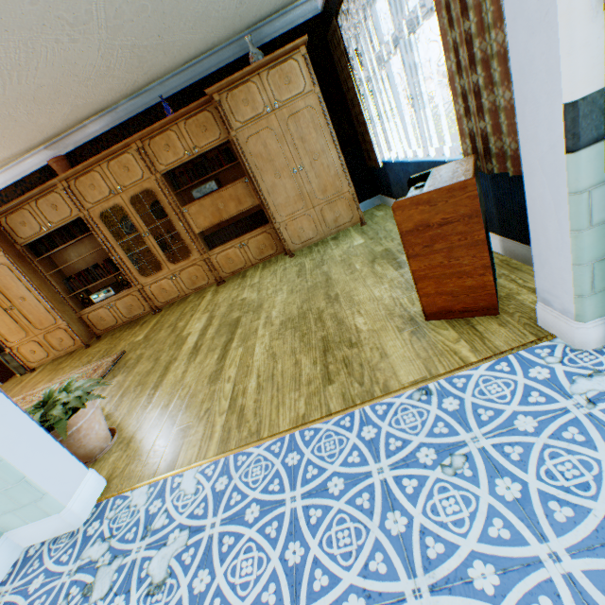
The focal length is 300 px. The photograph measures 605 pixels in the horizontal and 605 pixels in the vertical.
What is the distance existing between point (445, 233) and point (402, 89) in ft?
229

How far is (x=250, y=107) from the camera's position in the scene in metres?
4.21

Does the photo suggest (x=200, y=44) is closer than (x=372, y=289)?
No

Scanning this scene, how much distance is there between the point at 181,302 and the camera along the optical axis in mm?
5602

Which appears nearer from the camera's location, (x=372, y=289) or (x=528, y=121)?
(x=528, y=121)

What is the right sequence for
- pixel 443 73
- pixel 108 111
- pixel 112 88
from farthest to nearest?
pixel 443 73, pixel 108 111, pixel 112 88

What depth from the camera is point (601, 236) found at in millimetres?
1248

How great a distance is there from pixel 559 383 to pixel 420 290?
2.94 feet

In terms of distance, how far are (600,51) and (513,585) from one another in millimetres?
1715

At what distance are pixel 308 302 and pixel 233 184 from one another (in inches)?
108

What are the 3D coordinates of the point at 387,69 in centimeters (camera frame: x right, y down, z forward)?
(1549, -4266, 5538)

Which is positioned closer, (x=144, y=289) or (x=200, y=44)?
(x=200, y=44)

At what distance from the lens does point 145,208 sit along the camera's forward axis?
17.3 ft

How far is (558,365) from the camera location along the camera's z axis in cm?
148

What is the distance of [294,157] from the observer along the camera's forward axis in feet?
14.8

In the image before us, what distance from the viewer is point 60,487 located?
1.85 meters

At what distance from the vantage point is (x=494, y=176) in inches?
86.8

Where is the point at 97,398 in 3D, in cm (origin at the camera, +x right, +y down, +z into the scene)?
(-158, 74, 234)

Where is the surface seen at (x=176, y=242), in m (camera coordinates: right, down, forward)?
(-2.32, -1.10, 5.55)

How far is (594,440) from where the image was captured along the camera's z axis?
115 cm

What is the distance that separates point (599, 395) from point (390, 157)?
13.6 feet

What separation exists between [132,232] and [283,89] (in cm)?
343

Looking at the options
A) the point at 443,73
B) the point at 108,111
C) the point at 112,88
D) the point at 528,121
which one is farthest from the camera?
the point at 443,73
